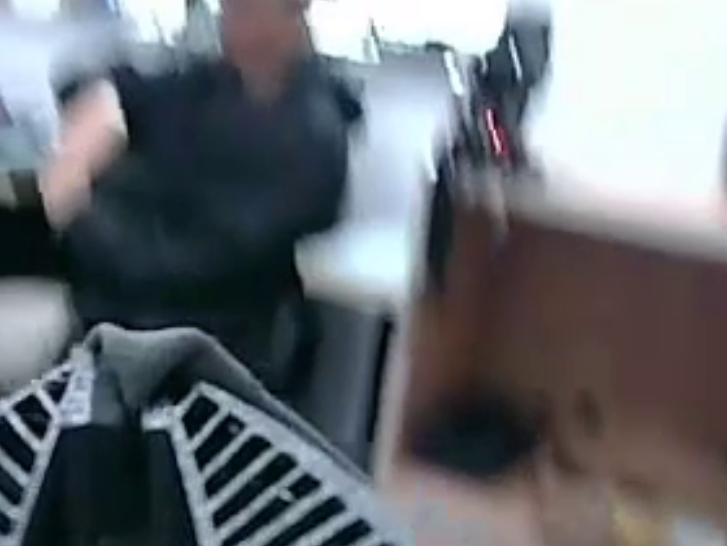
Depth-wise, the point at <73, 461> or the point at <310, 149>: which comes first?

The point at <73, 461>, it seems.

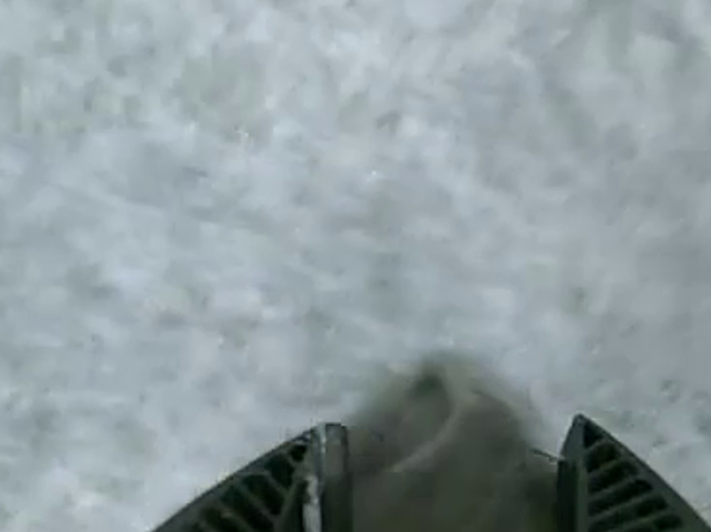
Depth-wise, the point at <710, 170> or the point at <642, 488>: which comes first?

The point at <642, 488>, it seems.

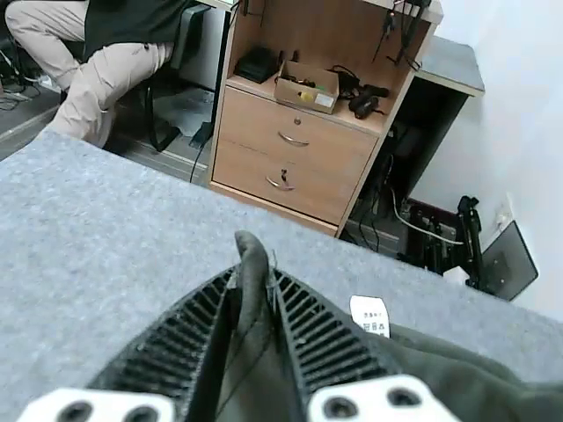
Depth-wise, the point at <442, 309> or the wooden drawer cabinet at pixel <290, 158>: which comes first?

The point at <442, 309>, it seems.

